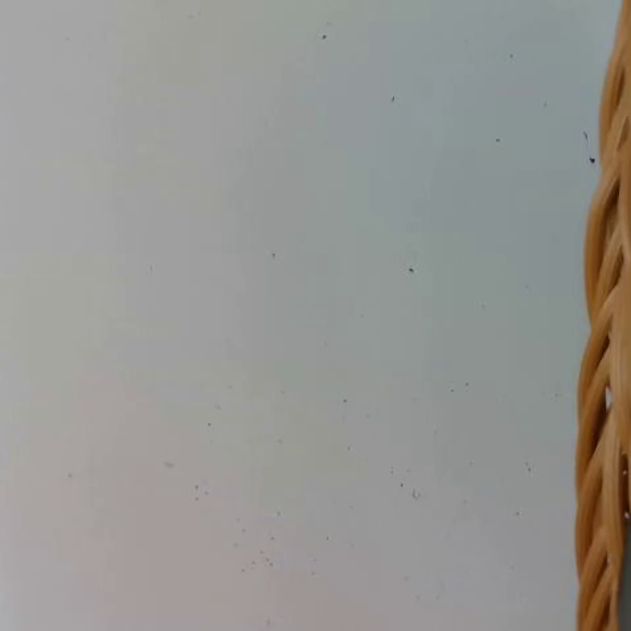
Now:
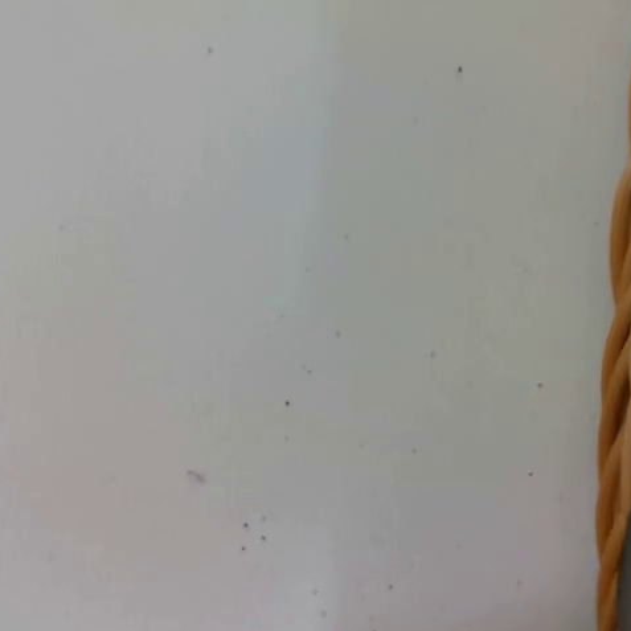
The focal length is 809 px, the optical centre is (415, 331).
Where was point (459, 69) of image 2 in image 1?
[273, 252]
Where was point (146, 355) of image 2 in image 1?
[136, 409]
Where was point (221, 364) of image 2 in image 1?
[173, 409]
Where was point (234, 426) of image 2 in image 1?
[184, 438]
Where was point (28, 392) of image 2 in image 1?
[85, 432]
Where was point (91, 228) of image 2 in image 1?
[105, 354]
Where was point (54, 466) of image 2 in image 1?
[100, 466]
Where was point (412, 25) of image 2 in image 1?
[245, 237]
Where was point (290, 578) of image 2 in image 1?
[222, 512]
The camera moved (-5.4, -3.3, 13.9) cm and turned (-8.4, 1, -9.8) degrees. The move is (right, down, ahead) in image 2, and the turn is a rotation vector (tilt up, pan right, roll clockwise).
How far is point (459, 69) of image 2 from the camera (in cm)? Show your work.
Same point in image 1: (273, 252)
Lens distortion: small
With the camera's turn undone = (273, 252) rotated by (8.4, -1, 9.8) degrees = (281, 104)
Parallax in x = 281 - 459 = -178 px
Pixels from centre = 281 - 415 = -134 px
Depth = (focal length * move right - pixels from centre * move ahead) / parallax = (809 * (-5.4) - (-134) * 13.9) / (-178) = (-4368.6 - (-1862.6)) / (-178) = -2506 / (-178) = 14.1 cm
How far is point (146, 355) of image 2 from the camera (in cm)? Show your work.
Same point in image 1: (136, 409)
Lens distortion: small
With the camera's turn undone = (136, 409) rotated by (8.4, -1, 9.8) degrees = (121, 241)
Parallax in y = 241 - 355 = -114 px
Pixels from centre = 241 - 331 = -90 px
Depth = (focal length * move down - pixels from centre * move ahead) / parallax = (809 * (-3.3) - (-90) * 13.9) / (-114) = (-2669.7 - (-1251)) / (-114) = -1418.7 / (-114) = 12.4 cm
